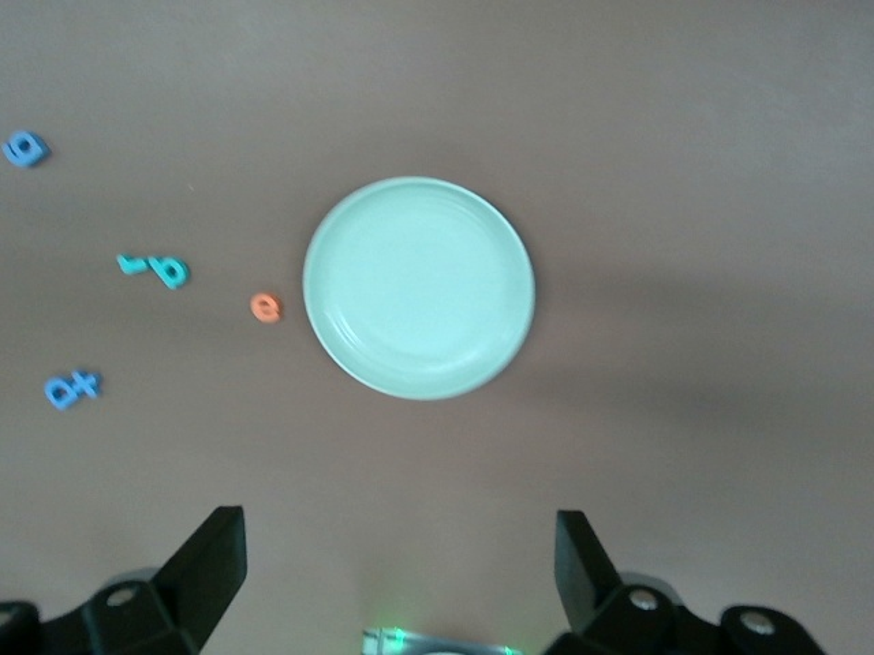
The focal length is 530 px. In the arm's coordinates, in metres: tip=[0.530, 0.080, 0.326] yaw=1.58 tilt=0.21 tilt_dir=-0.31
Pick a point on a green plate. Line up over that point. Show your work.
Green plate: at (419, 279)
Going straight down, the gripper lands at: (449, 282)
Gap right in the image ≈ -0.026 m
Gap up in the image ≈ 0.003 m
Image right, in the arm's axes = (cos(yaw), sin(yaw)) = (cos(1.58), sin(1.58)) = (-0.009, 1.000)
Image up, in the arm's axes = (-sin(yaw), cos(yaw)) = (-1.000, -0.009)
Move = gap right × image right + gap up × image up = -0.026 × (-0.009, 1.000) + 0.003 × (-1.000, -0.009) = (-0.003, -0.026) m
Goal = tip + move = (0.530, 0.080) + (-0.003, -0.026) = (0.527, 0.054) m
Distance to move = √((-0.003)² + (-0.026)²) = 0.026 m
Lined up to begin with (within 0.02 m)? 0.026 ≥ 0.02, so no
